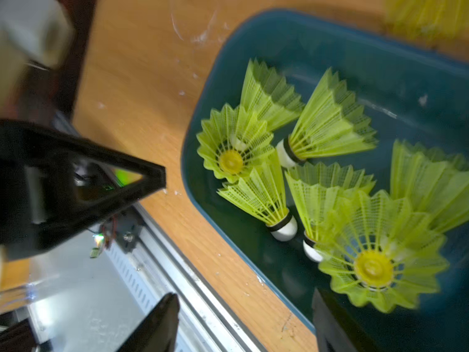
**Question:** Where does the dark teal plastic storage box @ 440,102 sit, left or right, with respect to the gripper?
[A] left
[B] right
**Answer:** [B]

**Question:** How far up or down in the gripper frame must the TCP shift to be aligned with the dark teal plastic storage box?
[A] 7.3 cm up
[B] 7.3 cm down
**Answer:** [A]

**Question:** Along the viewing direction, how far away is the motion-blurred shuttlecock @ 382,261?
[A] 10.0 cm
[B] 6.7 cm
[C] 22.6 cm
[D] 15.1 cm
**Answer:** [D]

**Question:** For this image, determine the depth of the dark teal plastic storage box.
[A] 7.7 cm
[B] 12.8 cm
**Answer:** [B]

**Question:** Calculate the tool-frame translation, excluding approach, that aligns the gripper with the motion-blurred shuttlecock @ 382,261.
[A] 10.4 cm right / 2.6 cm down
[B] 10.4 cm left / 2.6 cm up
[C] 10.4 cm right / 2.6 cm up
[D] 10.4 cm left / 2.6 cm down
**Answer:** [A]

